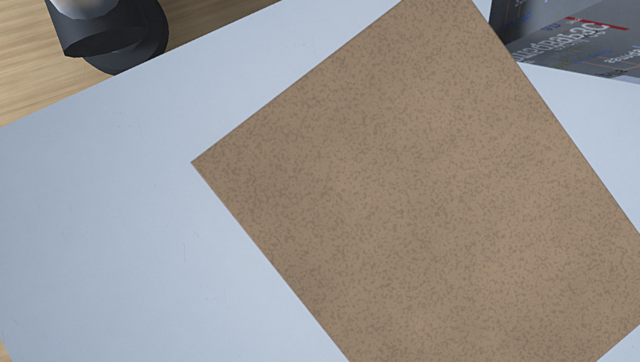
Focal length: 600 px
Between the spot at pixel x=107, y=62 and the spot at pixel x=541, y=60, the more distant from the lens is the spot at pixel x=107, y=62.
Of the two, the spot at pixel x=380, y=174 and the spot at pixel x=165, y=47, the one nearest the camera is the spot at pixel x=380, y=174.
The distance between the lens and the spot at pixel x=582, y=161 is 25.8 cm.
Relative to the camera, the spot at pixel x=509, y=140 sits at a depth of 25.4 cm.
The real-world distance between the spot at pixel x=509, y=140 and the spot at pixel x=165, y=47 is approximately 59.1 cm.
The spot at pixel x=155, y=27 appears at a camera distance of 72.8 cm.
